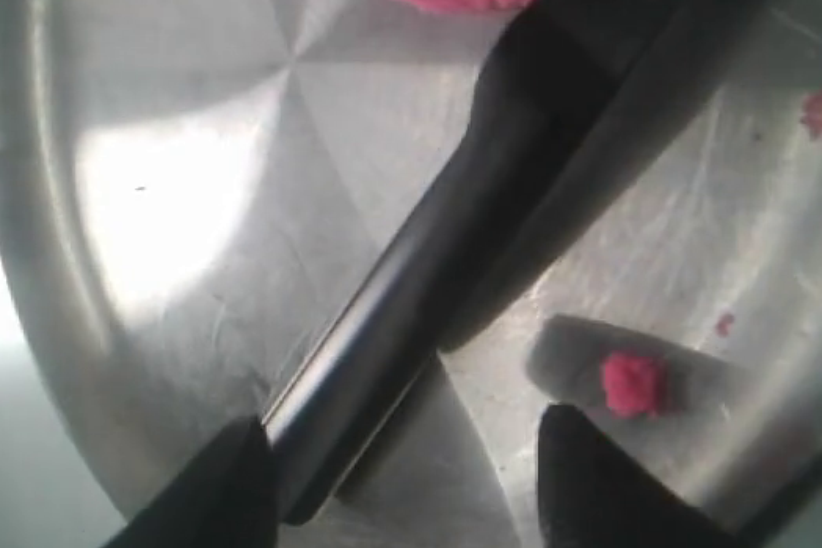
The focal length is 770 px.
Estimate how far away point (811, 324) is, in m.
0.122
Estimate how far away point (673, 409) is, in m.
0.136
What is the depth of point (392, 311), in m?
0.158
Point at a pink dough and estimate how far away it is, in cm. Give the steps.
Pixel: (631, 379)
Edges: (603, 384), (664, 384)
Apparent size = 664 - 603 = 61 px
True size ≈ 1.1 cm
Distance from the camera = focal length · true size / apparent size = 770 · 1.1 / 61 = 13.9 cm
